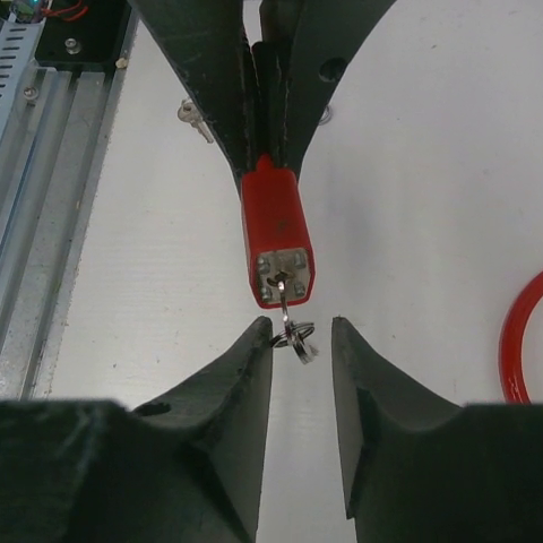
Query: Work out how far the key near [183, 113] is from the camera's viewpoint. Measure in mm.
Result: 364 mm
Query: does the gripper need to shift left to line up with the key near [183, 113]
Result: yes
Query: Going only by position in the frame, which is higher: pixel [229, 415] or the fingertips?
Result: the fingertips
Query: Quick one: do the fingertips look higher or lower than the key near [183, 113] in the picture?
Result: lower
